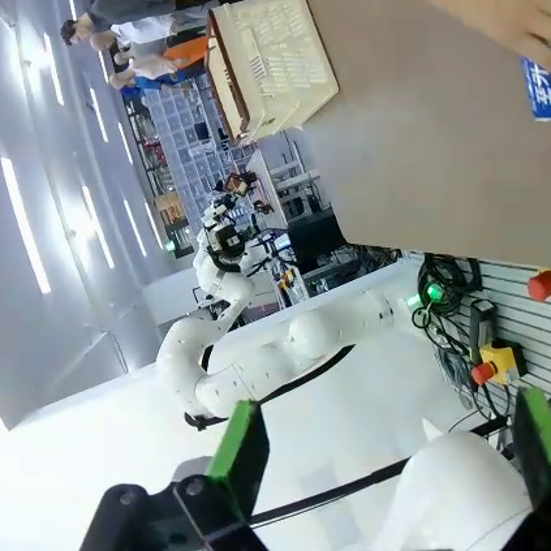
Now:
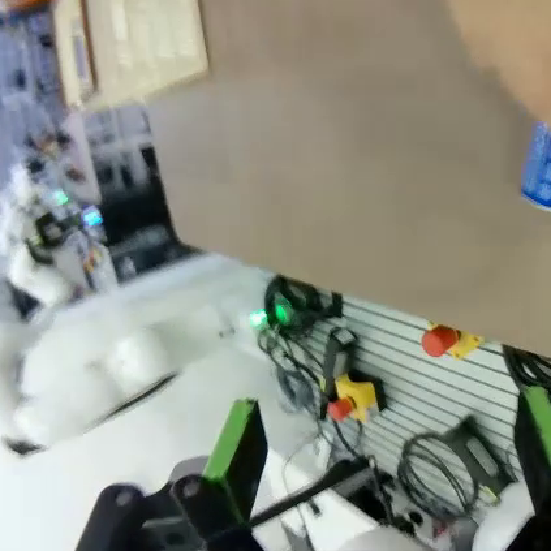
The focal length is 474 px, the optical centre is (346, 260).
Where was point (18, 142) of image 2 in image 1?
[209, 188]
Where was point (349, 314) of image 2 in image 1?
[489, 285]
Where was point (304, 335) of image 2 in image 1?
[454, 312]
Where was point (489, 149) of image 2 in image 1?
[520, 101]
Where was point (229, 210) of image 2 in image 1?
[376, 205]
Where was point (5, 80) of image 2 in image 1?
[188, 134]
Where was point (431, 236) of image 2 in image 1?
[505, 186]
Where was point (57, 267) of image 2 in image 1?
[242, 274]
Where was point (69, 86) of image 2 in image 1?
[233, 124]
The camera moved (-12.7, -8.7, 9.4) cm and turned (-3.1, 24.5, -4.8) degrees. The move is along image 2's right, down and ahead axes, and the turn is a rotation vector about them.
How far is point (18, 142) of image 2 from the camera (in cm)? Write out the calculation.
Same point in image 1: (209, 188)
Lens distortion: too large to triangulate
Estimated depth ≈ 454.8 cm
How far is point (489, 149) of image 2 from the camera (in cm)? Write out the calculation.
Same point in image 1: (520, 101)
Lens distortion: too large to triangulate
Estimated depth ≈ 37.9 cm
